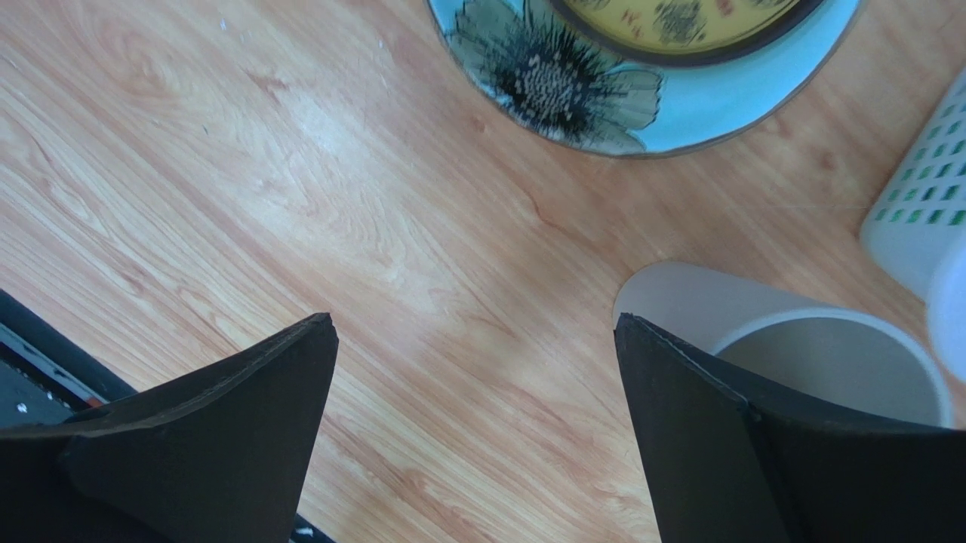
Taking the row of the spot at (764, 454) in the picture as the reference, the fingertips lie above it.
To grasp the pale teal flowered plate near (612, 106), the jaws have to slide right.
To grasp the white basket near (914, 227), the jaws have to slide right.
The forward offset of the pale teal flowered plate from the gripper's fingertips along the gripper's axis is 0.118 metres.
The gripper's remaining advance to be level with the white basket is 0.061 metres.
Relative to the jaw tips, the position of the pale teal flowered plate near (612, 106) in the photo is higher.
